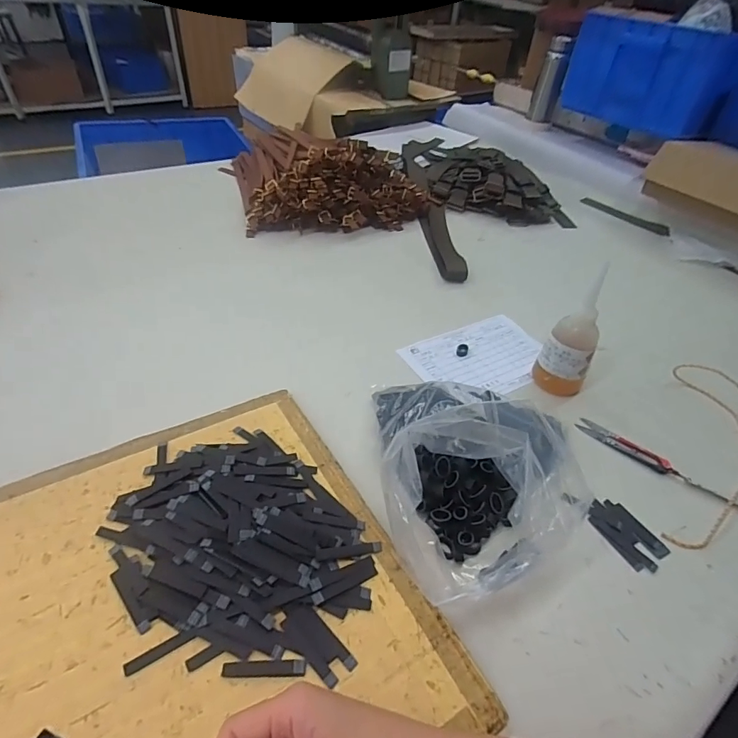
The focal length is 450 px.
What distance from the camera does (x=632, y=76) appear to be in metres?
1.10

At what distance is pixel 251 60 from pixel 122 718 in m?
2.05

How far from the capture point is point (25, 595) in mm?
365

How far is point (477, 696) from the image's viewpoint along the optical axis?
0.33 m

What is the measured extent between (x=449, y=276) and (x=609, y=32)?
84.9 centimetres

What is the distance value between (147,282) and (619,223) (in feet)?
3.29

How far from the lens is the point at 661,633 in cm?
38.3

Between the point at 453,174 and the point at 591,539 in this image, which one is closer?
the point at 591,539

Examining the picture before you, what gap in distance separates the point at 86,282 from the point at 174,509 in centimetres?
50.4

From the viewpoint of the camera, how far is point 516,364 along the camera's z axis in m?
0.64

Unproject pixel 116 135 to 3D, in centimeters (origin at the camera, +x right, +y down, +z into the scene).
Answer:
(-119.7, -110.9, 211.6)

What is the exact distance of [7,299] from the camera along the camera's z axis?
67.6cm

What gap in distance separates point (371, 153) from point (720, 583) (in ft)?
2.90

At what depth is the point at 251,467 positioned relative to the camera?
45.4cm

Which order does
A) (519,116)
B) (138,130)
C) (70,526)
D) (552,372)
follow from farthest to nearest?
(138,130)
(519,116)
(552,372)
(70,526)

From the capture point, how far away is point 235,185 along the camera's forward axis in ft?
3.41

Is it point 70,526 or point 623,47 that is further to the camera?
point 623,47

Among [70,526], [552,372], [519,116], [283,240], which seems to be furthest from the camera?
[519,116]

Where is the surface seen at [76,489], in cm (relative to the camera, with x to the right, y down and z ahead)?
(-28.6, 11.8, 43.7)

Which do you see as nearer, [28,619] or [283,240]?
[28,619]

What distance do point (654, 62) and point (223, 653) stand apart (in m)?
1.41

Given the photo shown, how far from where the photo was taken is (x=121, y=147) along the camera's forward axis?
7.040 feet

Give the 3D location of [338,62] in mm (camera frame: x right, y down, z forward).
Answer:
(-103, -1026, 1492)
